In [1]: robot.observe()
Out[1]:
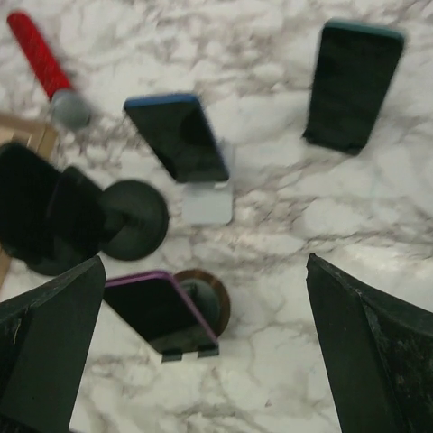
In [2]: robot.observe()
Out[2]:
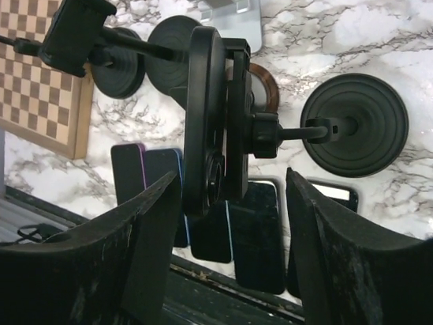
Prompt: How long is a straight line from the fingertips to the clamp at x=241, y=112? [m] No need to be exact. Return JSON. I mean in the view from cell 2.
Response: {"estimate_m": 0.04}

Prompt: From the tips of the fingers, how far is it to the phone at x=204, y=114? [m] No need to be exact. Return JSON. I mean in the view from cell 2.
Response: {"estimate_m": 0.03}

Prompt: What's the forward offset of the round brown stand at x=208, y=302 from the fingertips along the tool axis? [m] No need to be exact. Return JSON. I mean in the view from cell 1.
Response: {"estimate_m": 0.12}

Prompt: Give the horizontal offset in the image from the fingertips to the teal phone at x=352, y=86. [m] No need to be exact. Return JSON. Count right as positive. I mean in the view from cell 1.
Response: {"right_m": 0.14}

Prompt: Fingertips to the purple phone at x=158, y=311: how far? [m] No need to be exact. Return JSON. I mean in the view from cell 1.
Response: {"estimate_m": 0.20}

